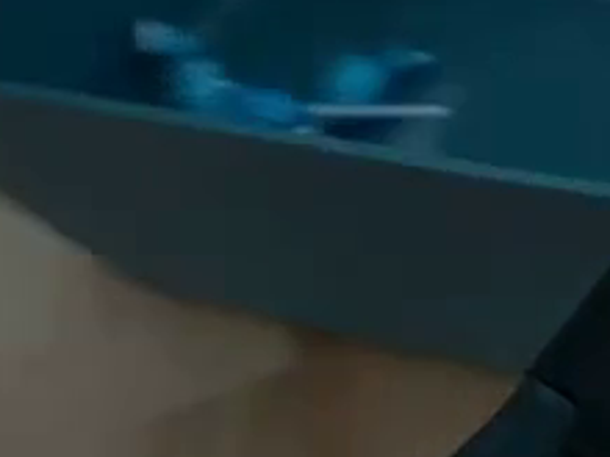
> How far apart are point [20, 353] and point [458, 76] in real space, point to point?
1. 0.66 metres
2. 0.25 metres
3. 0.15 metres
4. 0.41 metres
3. 0.15 metres
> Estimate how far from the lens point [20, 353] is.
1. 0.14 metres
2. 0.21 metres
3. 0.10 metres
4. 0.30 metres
4. 0.30 metres
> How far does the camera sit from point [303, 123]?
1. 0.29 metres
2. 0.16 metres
1. 0.29 metres
